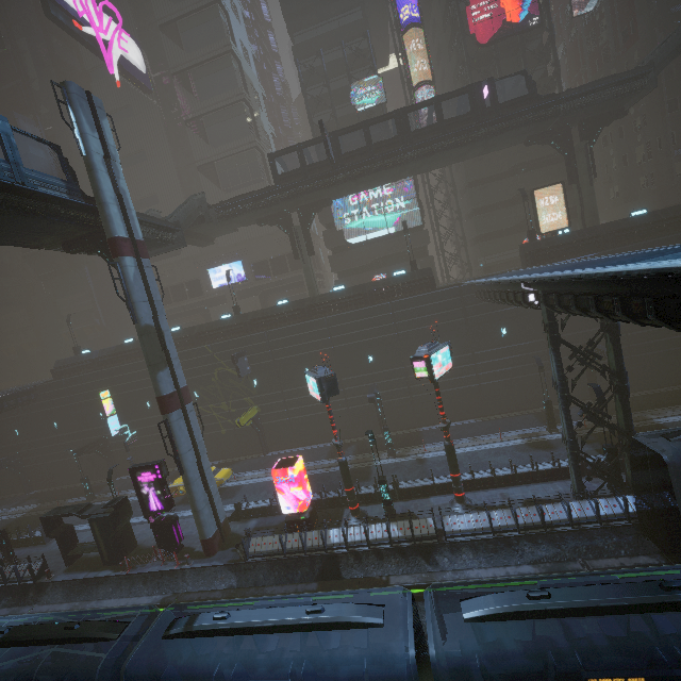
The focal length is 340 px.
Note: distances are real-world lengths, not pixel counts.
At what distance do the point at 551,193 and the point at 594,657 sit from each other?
41.5 metres

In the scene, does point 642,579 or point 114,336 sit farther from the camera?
point 114,336

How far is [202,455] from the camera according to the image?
21.2m

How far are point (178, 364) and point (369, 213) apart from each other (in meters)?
27.9

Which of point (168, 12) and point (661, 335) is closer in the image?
point (661, 335)

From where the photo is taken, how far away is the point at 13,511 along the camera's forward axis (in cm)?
3512

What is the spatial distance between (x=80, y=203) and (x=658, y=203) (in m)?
50.8

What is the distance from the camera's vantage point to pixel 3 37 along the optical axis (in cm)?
4694

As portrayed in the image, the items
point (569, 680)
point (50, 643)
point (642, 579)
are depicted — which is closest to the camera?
point (569, 680)

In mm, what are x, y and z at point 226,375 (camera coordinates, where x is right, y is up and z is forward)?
(-11348, -3431, 33781)

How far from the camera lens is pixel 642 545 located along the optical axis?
49.9ft

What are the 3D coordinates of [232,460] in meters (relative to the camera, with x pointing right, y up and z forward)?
(-10.98, -12.17, 34.62)

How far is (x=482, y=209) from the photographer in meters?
38.9

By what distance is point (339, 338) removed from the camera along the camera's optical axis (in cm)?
3141

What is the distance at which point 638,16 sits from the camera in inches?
1307

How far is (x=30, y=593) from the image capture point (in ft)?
72.0

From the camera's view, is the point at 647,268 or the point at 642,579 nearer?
the point at 647,268

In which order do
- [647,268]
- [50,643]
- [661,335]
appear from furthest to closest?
[661,335]
[50,643]
[647,268]

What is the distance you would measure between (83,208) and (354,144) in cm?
3091

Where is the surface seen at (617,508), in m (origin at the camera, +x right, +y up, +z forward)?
(13.14, -7.94, 16.14)

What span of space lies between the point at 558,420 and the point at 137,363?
39.1 meters

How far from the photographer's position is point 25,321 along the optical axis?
54.3 metres

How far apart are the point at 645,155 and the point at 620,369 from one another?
1324 inches
